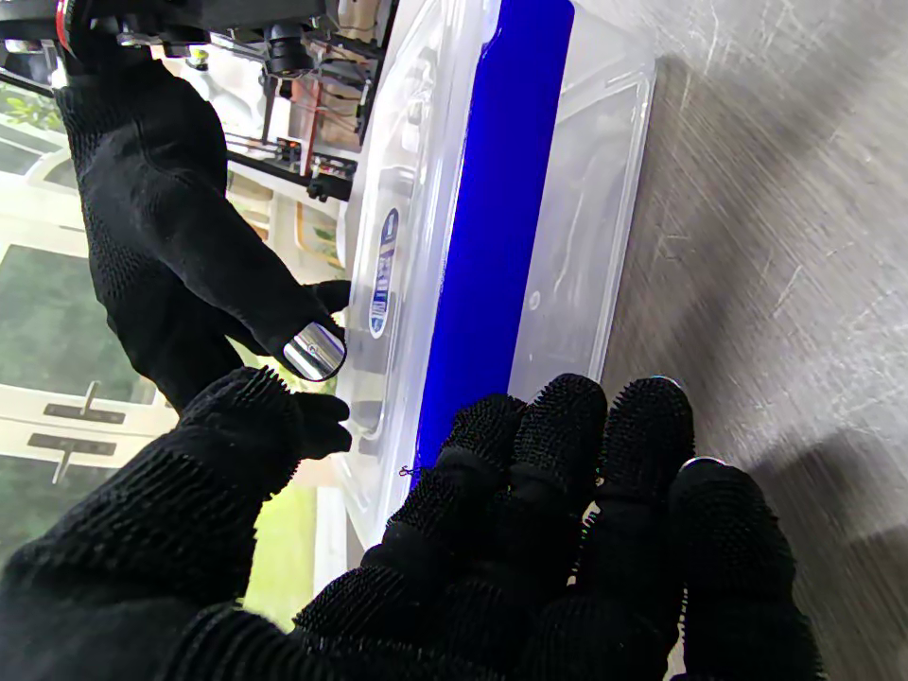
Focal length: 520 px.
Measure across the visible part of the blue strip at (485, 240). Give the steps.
True span ≈ 2.3 cm
Opposite edges: (452, 235), (532, 249)
Span in the image = √((532 - 452)² + (249 - 235)²) = 81 px
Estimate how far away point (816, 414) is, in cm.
10.7
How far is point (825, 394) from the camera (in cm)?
10.6
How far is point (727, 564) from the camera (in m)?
0.088
